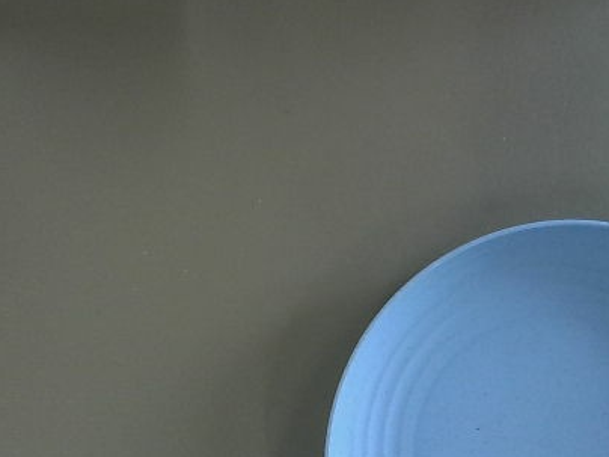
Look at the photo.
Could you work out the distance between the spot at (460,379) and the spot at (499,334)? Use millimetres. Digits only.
29
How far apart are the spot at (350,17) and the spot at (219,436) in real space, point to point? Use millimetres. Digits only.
217
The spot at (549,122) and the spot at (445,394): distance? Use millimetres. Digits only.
144
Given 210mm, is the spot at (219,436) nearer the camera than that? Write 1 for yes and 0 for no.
0
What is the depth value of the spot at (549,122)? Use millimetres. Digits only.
353
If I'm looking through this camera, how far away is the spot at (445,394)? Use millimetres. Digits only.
343
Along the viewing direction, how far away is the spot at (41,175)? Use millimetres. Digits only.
343
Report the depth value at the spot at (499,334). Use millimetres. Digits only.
345
